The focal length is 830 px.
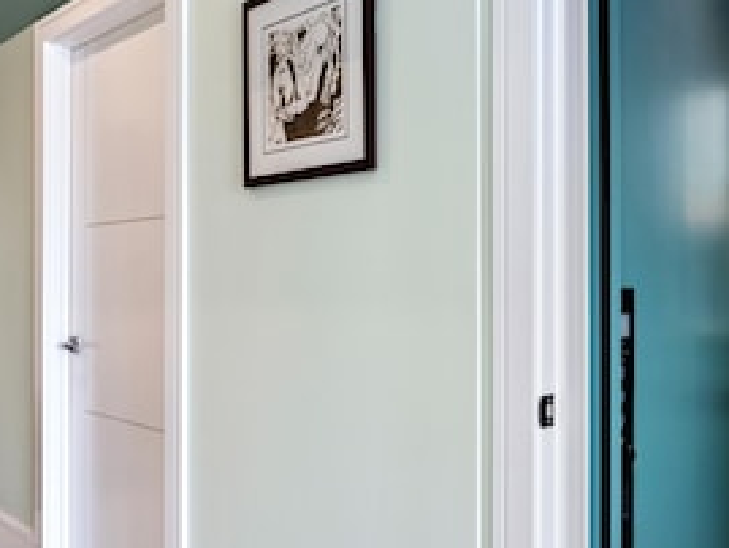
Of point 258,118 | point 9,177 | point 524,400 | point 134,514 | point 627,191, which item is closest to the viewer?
point 524,400

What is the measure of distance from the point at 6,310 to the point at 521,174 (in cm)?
260

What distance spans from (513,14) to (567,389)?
65 centimetres

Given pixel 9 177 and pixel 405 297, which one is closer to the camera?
pixel 405 297

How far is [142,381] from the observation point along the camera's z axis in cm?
268

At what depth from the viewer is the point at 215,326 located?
2.17 metres

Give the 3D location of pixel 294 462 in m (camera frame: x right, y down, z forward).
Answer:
(-0.16, 0.44, 1.92)

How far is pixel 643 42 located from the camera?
1.74m

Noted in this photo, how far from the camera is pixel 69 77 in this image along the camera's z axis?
10.0ft

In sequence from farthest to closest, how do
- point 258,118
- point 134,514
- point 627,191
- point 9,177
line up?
point 9,177 → point 134,514 → point 258,118 → point 627,191

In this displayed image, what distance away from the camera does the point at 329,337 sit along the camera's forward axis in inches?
71.6

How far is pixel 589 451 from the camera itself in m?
1.44

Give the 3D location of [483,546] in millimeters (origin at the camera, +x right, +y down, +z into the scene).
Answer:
(217, 494, 1495)

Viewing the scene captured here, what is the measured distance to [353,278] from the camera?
5.77 feet

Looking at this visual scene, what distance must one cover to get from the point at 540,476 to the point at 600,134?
609 millimetres

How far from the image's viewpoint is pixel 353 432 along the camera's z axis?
176 centimetres

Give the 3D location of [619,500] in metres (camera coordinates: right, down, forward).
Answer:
(0.49, 0.44, 1.58)

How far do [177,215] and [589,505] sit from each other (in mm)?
1351

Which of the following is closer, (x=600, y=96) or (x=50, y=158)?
(x=600, y=96)

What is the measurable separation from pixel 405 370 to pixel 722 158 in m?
0.99

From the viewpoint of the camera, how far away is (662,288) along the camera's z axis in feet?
5.85

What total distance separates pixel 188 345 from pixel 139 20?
114 centimetres
